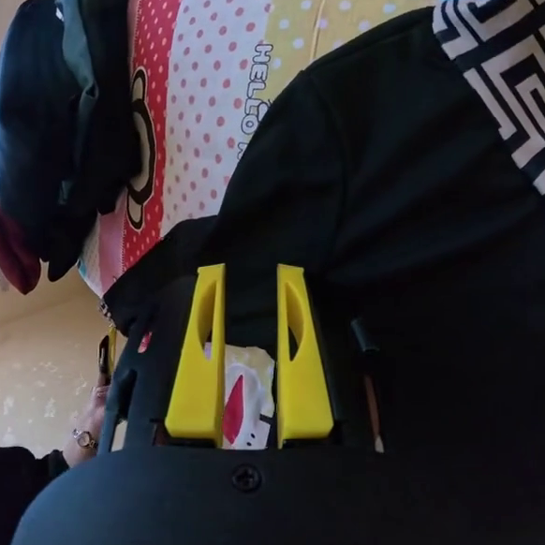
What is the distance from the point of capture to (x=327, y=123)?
0.124m

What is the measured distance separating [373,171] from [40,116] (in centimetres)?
29.6

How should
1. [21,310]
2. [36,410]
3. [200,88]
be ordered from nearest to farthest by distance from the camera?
[200,88], [36,410], [21,310]

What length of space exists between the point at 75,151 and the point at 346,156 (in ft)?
0.957

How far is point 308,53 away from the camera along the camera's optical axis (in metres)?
0.122

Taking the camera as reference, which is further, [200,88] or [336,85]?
[200,88]

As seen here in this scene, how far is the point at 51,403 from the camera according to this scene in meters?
0.712

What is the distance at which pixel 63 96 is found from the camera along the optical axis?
0.597 ft

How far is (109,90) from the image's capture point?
20.1 cm

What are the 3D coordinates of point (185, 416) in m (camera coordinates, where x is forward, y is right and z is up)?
(0.059, -0.022, -0.037)

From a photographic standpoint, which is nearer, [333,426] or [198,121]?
[333,426]

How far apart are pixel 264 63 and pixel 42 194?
30.8cm

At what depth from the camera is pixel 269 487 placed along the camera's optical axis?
0.138 feet

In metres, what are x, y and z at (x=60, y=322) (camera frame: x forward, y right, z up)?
(1.044, -1.070, -0.254)

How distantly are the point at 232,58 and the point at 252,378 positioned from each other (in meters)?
0.261

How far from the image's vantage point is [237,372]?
0.242 meters

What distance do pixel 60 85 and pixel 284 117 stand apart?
25.9cm

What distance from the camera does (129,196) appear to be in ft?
0.949

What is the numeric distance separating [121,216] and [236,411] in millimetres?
289

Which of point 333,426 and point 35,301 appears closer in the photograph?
point 333,426

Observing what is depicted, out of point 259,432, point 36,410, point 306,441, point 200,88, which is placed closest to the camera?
point 306,441

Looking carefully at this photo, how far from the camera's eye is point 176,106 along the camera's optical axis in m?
0.191

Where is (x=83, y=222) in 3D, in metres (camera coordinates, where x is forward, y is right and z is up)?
(0.372, -0.321, 0.088)
